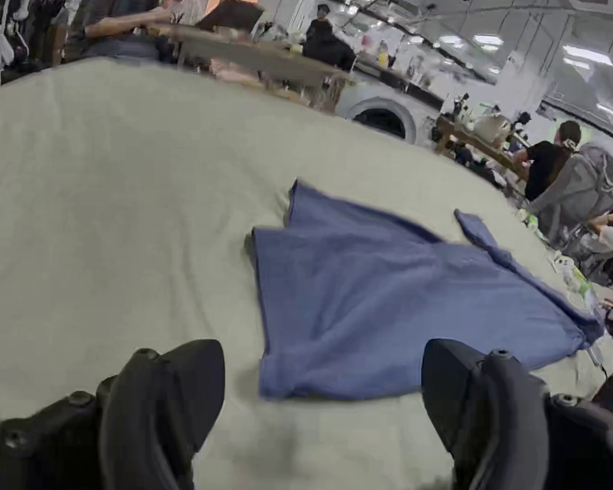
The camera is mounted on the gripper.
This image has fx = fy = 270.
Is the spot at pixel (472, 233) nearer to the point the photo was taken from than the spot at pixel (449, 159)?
Yep
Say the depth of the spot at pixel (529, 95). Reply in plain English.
Somewhere near 420.3 cm.
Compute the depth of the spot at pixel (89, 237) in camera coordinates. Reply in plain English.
It's roughly 18.9 cm from the lens.
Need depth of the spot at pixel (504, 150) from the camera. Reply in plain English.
The spot at pixel (504, 150) sits about 150.5 cm away.
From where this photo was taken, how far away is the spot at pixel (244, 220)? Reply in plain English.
Somewhere near 28.6 cm.
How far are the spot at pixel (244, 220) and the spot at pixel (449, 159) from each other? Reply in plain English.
Somewhere around 131.5 cm.
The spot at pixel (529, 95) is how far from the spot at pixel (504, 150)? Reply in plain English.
That's roughly 557.2 cm.
